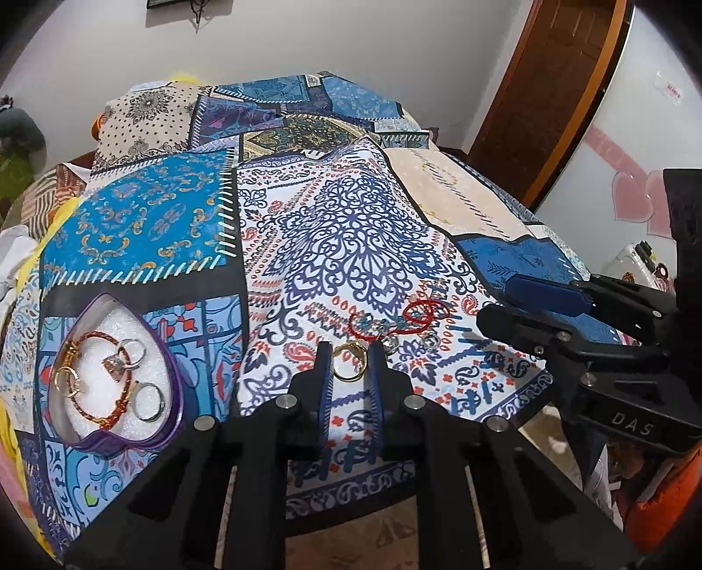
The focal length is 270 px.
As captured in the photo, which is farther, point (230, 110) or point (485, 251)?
point (230, 110)

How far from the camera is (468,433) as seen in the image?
65 millimetres

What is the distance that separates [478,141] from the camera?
1.814 meters

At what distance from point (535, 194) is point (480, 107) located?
4.027 ft

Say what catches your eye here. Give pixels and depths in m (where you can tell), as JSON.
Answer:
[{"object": "patchwork bedspread", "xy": [351, 237], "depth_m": 0.170}, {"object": "red cord bracelet", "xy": [417, 314]}, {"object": "tiled floor", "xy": [351, 539]}, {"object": "gold ring", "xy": [66, 379]}, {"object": "heart-shaped purple tin", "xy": [173, 395], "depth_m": 0.100}, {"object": "brown wooden door", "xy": [557, 83]}]

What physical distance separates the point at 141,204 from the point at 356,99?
60.5 centimetres

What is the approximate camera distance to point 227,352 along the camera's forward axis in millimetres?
150

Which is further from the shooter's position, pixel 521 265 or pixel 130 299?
pixel 521 265

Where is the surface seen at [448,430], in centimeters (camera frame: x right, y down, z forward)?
(2.8, 4.3, 6.6)

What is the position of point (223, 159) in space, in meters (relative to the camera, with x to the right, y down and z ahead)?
(-0.179, -0.170, 0.315)

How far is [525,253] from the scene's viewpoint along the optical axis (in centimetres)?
23.3

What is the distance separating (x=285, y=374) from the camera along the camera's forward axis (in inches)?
4.63

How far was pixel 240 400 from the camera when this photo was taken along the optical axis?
10.7 cm

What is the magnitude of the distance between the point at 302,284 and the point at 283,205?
12.1cm

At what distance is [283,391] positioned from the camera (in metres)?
0.112

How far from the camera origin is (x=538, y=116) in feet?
3.948

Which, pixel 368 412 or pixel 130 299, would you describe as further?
pixel 130 299

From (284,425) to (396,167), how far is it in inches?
11.37
